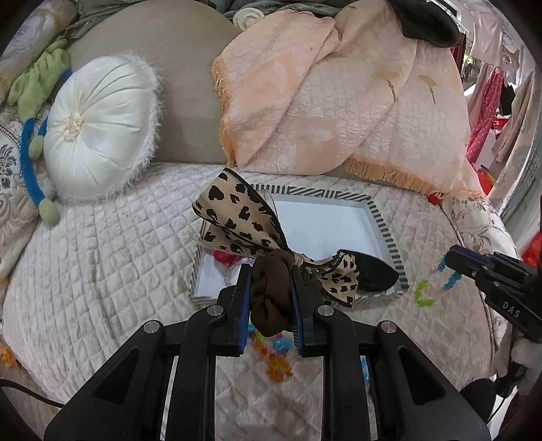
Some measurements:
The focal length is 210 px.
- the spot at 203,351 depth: 5.4 centimeters
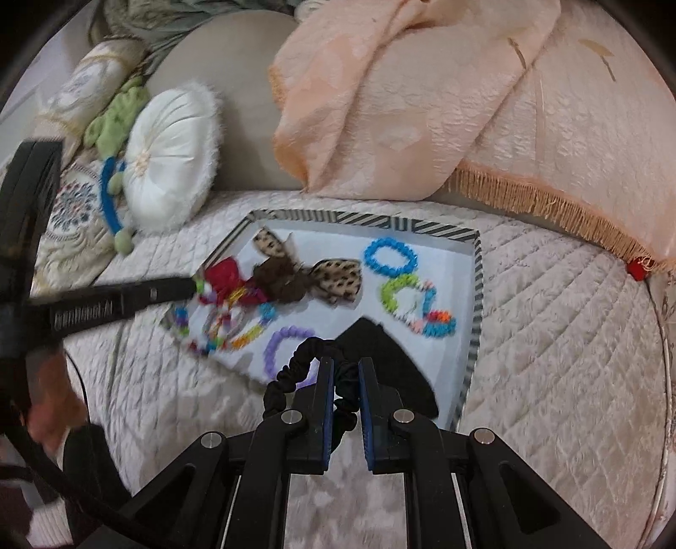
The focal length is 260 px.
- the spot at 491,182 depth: 28.3 centimeters
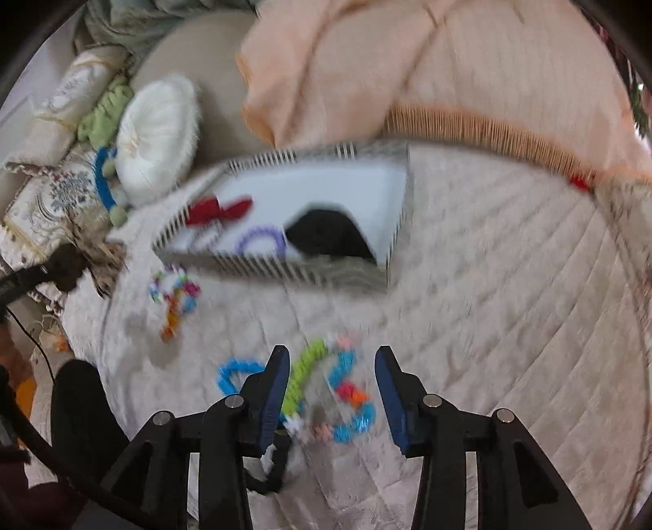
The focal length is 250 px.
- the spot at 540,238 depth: 20.0 centimeters
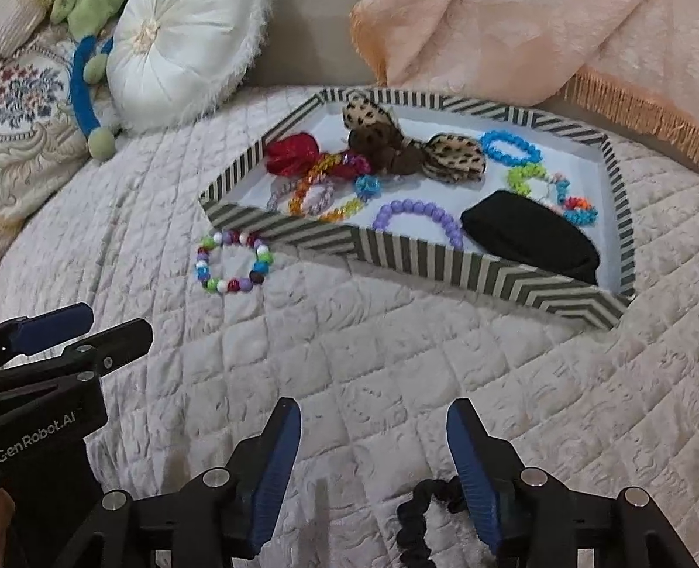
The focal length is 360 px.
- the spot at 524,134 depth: 32.5 centimeters
